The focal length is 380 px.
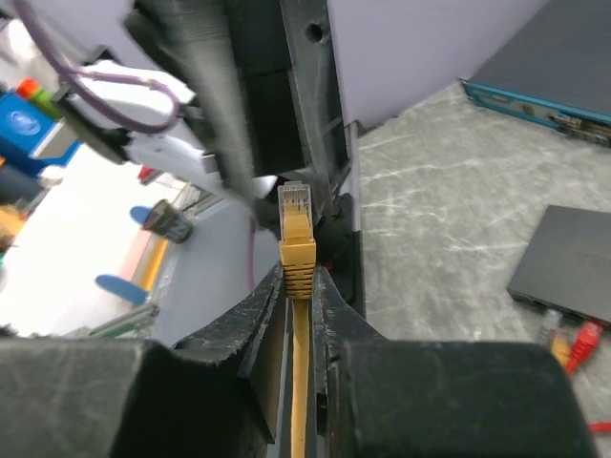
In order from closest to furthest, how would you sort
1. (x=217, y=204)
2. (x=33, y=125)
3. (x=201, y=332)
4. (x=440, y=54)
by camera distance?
1. (x=201, y=332)
2. (x=440, y=54)
3. (x=217, y=204)
4. (x=33, y=125)

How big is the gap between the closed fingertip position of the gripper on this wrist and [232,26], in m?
0.115

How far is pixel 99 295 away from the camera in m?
2.141

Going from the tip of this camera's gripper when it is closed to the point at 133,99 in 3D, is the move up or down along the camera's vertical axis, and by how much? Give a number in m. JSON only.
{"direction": "up", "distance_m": 0.143}

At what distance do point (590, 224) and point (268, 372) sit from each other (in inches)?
14.19

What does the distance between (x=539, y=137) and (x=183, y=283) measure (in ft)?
2.321

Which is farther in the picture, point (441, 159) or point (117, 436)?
point (441, 159)

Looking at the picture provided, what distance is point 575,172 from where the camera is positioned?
1.315 ft

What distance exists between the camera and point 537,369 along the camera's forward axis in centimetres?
3.2

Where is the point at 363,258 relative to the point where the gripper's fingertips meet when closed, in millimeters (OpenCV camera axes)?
(76, 25, 377)

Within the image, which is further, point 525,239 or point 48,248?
point 48,248

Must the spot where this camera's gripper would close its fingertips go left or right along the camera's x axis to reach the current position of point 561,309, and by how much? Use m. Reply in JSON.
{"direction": "right", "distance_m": 0.219}

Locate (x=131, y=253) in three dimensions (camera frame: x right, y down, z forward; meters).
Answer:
(-1.135, 0.164, 2.339)

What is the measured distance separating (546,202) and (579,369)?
176 millimetres

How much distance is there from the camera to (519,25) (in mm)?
591

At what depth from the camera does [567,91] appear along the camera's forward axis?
0.414 metres

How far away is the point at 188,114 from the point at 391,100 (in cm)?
47.5

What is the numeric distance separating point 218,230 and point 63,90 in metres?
0.485

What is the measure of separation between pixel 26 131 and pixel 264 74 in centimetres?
281.2

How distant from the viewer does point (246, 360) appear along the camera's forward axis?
0.069 m

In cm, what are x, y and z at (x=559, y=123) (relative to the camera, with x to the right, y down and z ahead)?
(27.9, -11.7, 41.9)

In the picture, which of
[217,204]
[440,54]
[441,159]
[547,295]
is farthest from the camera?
[217,204]

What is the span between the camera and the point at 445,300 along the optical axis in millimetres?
413

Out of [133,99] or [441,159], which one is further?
[441,159]

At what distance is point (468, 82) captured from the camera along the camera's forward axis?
52.8 centimetres

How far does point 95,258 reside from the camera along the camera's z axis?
7.200 ft

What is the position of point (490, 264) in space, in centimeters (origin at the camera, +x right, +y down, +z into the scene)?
(19.2, 4.1, 40.3)
